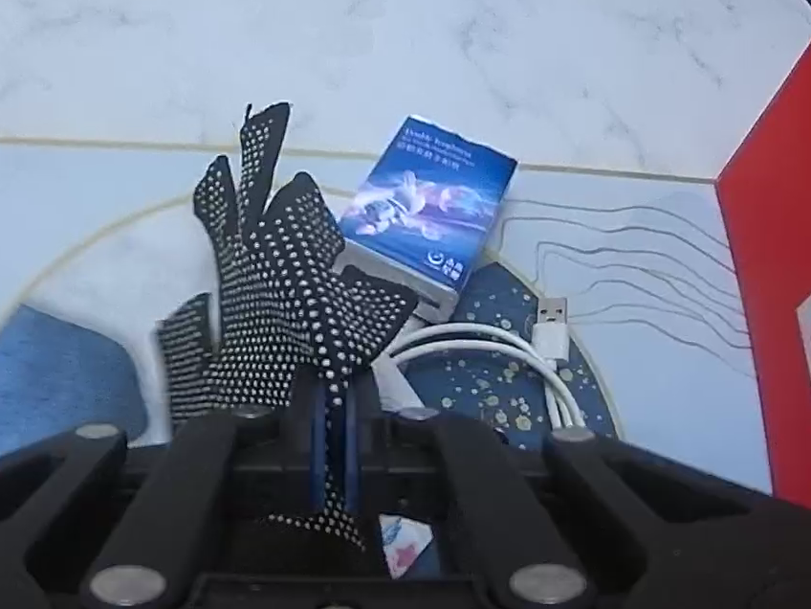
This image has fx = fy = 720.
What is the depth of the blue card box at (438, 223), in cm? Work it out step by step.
Real span ≈ 5.0 cm
Opposite edges: (362, 186), (482, 245)
Span in the image = √((482 − 362)² + (245 − 186)²) = 134 px
Depth = focal length × real span ÷ span in the image = 720 × 5.0 ÷ 134 = 26.9 cm
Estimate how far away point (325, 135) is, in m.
0.32
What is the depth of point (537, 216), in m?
0.31
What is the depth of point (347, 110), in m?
0.33
